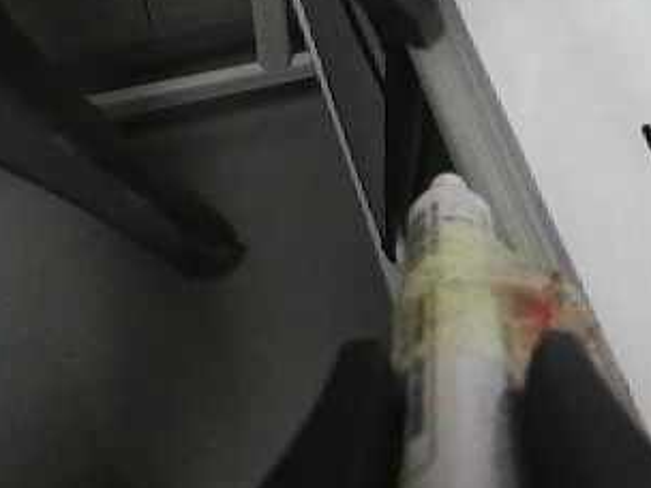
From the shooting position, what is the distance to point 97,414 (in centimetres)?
117.8

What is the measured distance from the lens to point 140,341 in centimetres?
121.1

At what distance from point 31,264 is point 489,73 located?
1060 mm

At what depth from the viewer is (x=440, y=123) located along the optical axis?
297 mm

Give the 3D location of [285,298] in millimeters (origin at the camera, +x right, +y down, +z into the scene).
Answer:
(-43, 61, 1210)

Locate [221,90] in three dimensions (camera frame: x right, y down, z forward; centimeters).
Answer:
(-12.9, -19.0, 131.7)

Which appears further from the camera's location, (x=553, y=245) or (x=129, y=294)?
(x=129, y=294)

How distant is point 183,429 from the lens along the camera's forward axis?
1.157m

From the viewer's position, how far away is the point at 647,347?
0.241m

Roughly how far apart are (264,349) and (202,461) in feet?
0.428

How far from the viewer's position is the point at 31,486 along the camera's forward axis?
115.1 cm

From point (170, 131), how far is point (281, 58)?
0.555 ft

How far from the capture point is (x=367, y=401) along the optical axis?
0.325 ft

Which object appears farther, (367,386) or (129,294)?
(129,294)

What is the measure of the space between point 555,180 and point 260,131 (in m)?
1.059

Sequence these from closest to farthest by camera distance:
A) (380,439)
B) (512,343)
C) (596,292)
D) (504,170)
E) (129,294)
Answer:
(380,439), (512,343), (596,292), (504,170), (129,294)

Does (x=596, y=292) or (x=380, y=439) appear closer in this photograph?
(x=380, y=439)

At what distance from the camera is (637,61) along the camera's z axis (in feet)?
0.824

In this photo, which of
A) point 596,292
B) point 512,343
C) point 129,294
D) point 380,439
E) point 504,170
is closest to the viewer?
point 380,439

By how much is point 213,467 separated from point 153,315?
0.626 feet

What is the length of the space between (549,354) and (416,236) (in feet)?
0.167

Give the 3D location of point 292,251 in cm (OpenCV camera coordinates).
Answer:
(-3.8, 0.8, 123.6)

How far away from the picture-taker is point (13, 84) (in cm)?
14.3
